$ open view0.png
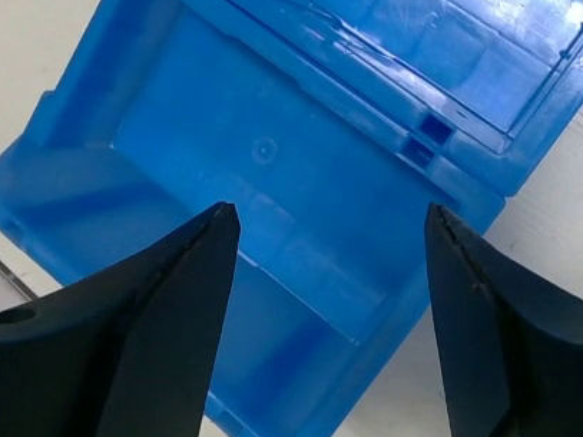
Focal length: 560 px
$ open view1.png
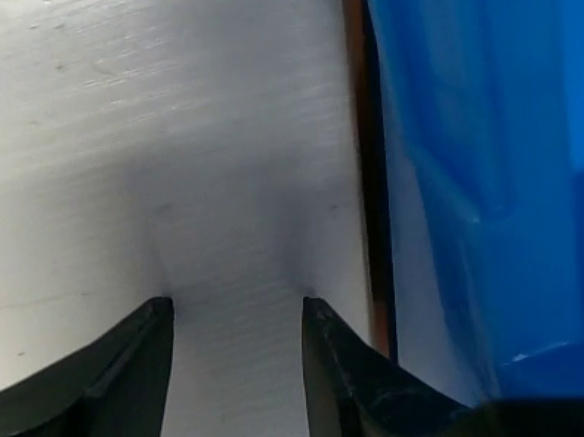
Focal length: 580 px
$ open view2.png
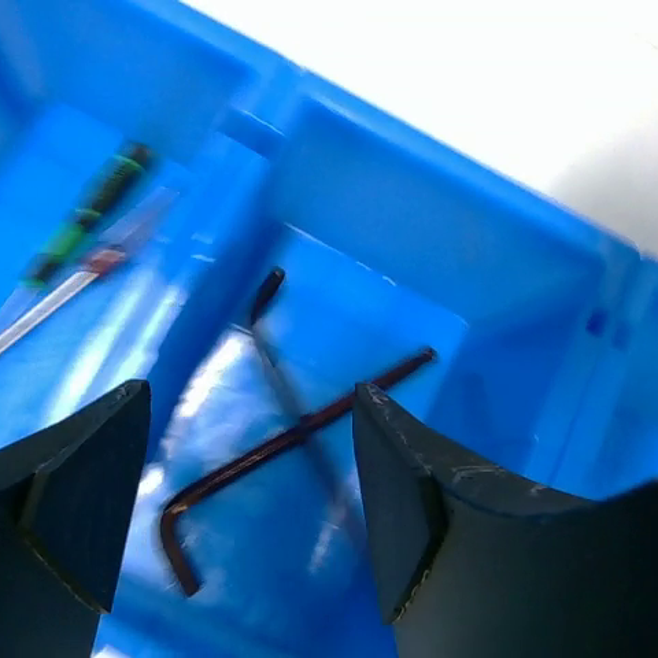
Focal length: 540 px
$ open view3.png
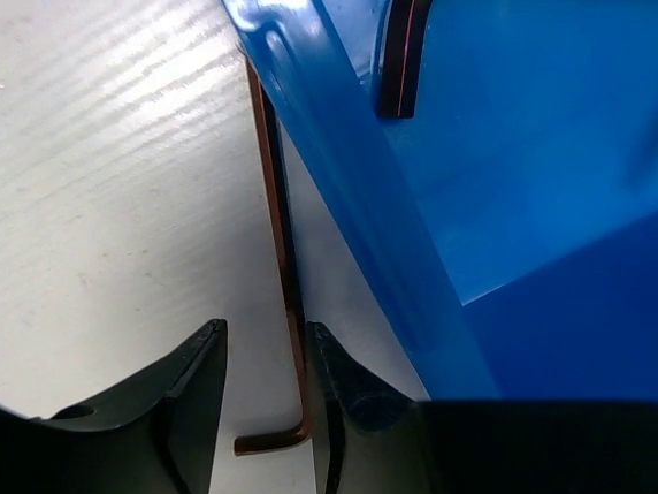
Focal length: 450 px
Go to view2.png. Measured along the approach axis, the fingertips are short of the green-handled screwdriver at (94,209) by 15.0 cm.
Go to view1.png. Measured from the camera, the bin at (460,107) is 8.3 cm away.
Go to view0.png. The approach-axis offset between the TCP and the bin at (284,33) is 9.2 cm.
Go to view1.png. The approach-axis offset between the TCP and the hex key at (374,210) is 1.5 cm.
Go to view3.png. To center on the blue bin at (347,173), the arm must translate right.
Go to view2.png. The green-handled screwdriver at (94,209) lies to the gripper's left.
